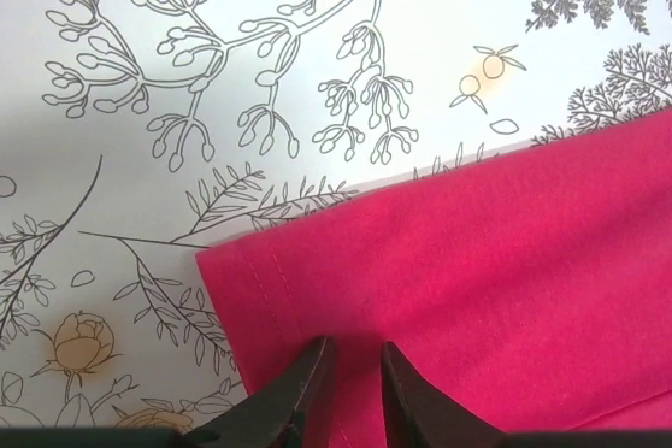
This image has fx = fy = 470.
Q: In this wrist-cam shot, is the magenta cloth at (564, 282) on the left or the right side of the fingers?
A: Right.
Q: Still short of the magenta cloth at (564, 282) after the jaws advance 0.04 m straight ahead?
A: No.
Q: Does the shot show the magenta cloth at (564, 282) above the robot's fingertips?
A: Yes.
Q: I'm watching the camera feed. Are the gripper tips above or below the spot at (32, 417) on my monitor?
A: Above.
